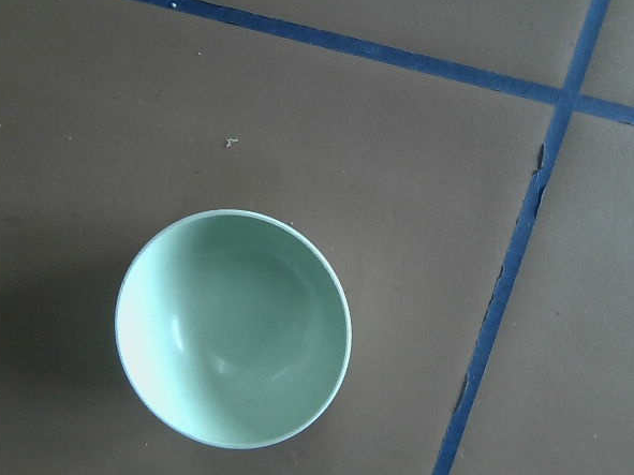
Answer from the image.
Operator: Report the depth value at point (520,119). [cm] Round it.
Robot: 30 centimetres.
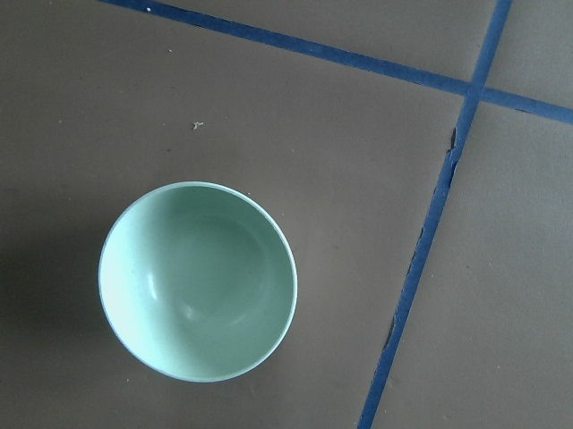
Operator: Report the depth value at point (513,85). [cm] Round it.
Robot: 29 centimetres.
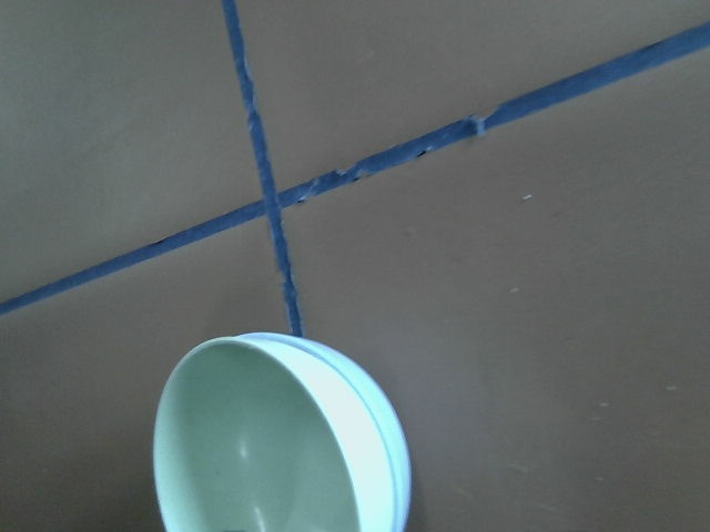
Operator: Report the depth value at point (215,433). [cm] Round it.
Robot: 28 centimetres.
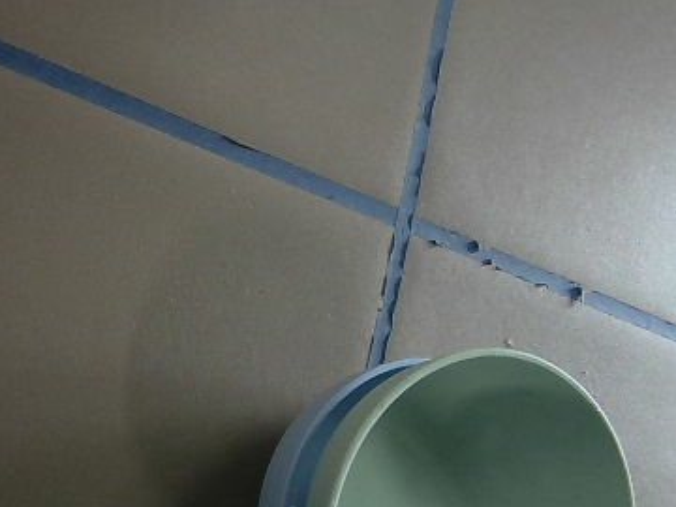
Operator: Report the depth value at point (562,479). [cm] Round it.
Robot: 36 centimetres.
